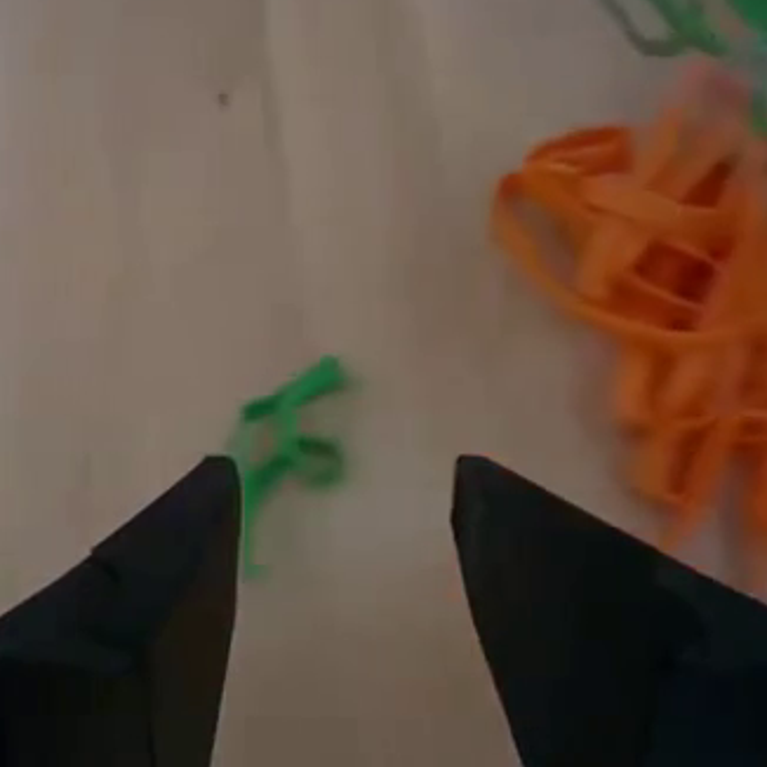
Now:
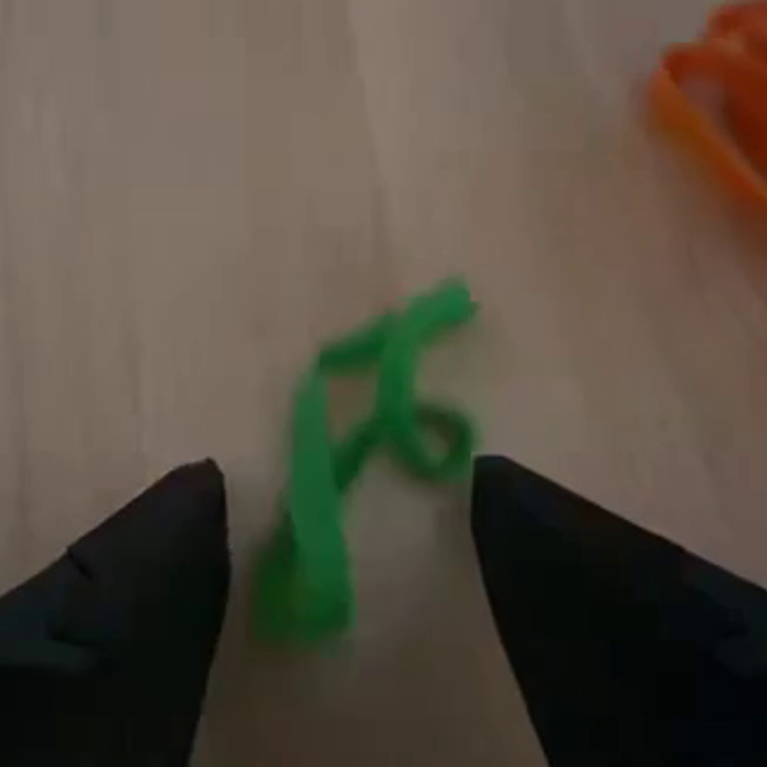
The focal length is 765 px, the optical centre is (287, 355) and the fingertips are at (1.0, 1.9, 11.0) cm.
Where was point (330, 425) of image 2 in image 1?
[252, 456]
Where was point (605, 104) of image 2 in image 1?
[463, 214]
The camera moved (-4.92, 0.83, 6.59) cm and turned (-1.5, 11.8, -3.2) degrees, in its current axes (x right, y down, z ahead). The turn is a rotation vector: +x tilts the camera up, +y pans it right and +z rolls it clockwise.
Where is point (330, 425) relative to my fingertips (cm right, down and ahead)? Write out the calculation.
In image 1: (252, 456)
Lens distortion: small
With the camera's turn undone = (252, 456) rotated by (1.5, -11.8, 3.2) degrees = (85, 432)
Parallax in x = 85 - 330 = -245 px
Pixels from centre = 85 - 287 = -202 px
Depth = (focal length * move right - pixels from centre * move ahead) / parallax = (765 * (-4.92) - (-202) * 6.59) / (-245) = (-3763.8 - (-1331.18)) / (-245) = -2432.62 / (-245) = 9.9 cm
Right of the camera = (x - centre x) * depth / focal length = (330 - 287) * 9.9 / 765 = 0.6 cm
Down from the camera = (y - centre y) * depth / focal length = (425 - 355) * 9.9 / 765 = 0.9 cm
Offset = (right, down, depth) - fingertips = (0.6, 0.9, 9.9) - (1.0, 1.9, 11.0) = (-0.4, -1.0, -1.1) cm
Would the fingertips close on that exact spot? maybe
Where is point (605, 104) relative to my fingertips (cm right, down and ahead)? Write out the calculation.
In image 1: (463, 214)
Lens distortion: small
With the camera's turn undone = (463, 214) rotated by (1.5, -11.8, 3.2) degrees = (311, 203)
Parallax in x = 311 - 605 = -294 px
Pixels from centre = 311 - 287 = 24 px
Depth = (focal length * move right - pixels from centre * move ahead) / parallax = (765 * (-4.92) - 24 * 6.59) / (-294) = (-3763.8 - 158.16) / (-294) = -3921.96 / (-294) = 13.3 cm
Right of the camera = (x - centre x) * depth / focal length = (605 - 287) * 13.3 / 765 = 5.5 cm
Down from the camera = (y - centre y) * depth / focal length = (104 - 355) * 13.3 / 765 = -4.4 cm
Offset = (right, down, depth) - fingertips = (5.5, -4.4, 13.3) - (1.0, 1.9, 11.0) = (4.5, -6.3, 2.3) cm
Would the fingertips close on that exact spot? no
